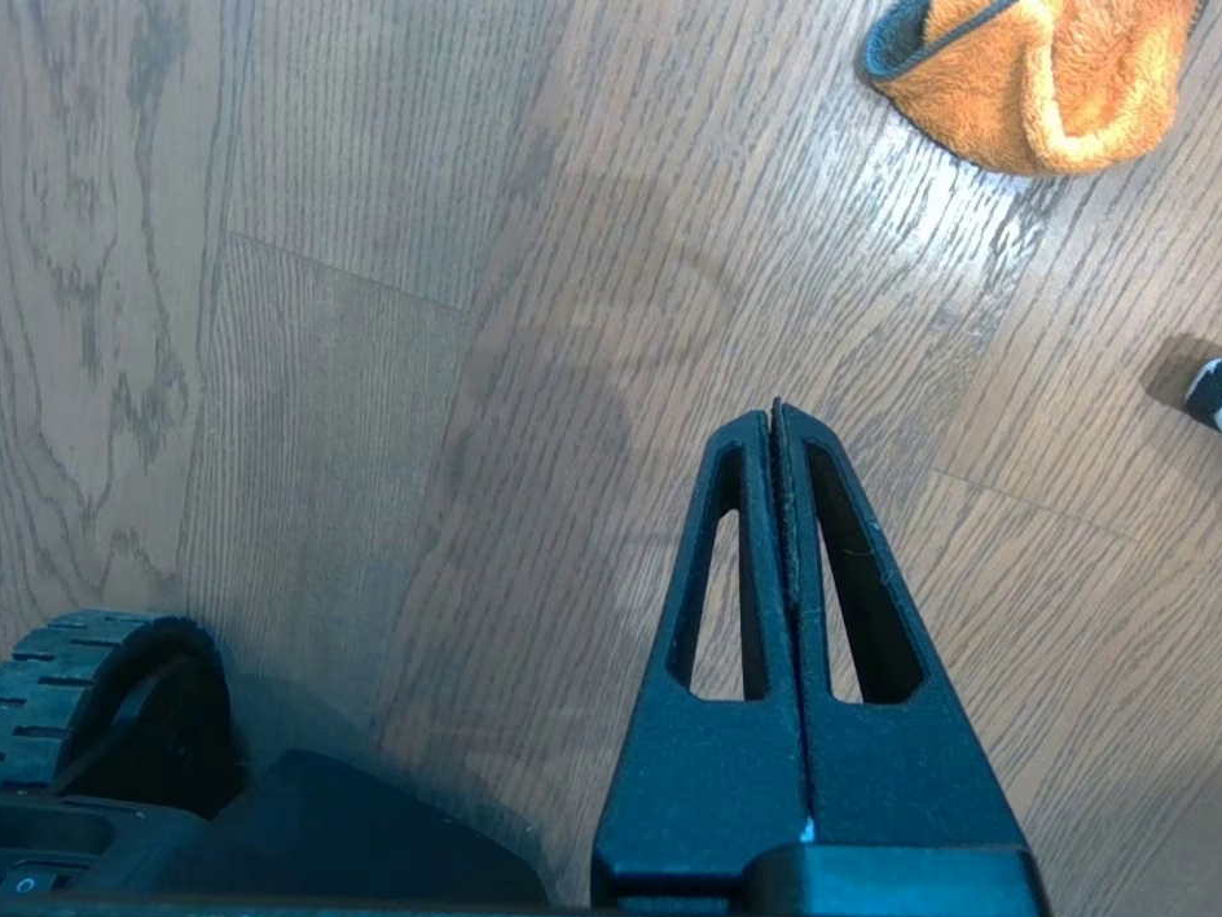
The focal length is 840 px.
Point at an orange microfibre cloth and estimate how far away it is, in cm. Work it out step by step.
Location: (1031, 82)
Endpoints: (878, 88), (1176, 88)
Size in the image = 1176 - 878 = 298 px
Real size ≈ 11.8 cm
Depth = focal length · real size / size in the image = 840 · 11.8 / 298 = 33.3 cm
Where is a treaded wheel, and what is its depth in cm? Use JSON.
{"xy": [53, 694], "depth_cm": 39.3}
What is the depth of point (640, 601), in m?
0.475
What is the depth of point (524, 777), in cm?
52.1
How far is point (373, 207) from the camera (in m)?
0.405
